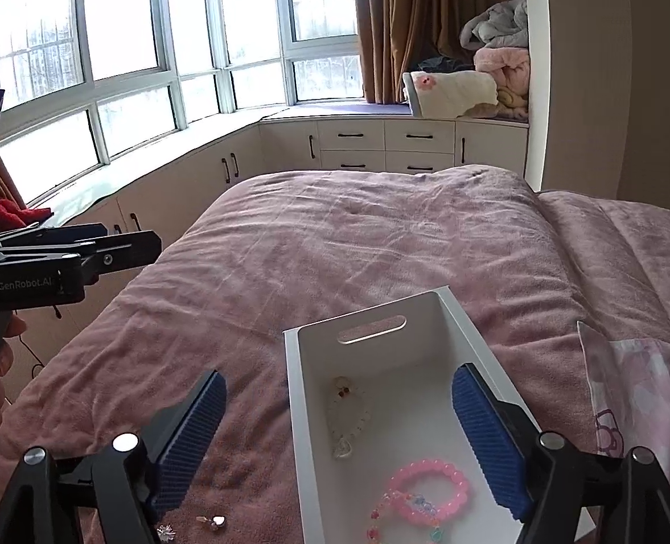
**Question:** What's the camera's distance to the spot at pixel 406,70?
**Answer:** 175 cm

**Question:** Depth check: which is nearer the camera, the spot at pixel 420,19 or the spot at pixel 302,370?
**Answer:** The spot at pixel 302,370

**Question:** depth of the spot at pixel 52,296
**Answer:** 11 cm

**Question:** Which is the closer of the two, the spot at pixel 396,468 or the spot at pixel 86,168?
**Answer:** The spot at pixel 396,468

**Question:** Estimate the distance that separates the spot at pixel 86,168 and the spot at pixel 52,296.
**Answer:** 187 cm

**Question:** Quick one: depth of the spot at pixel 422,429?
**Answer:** 34 cm

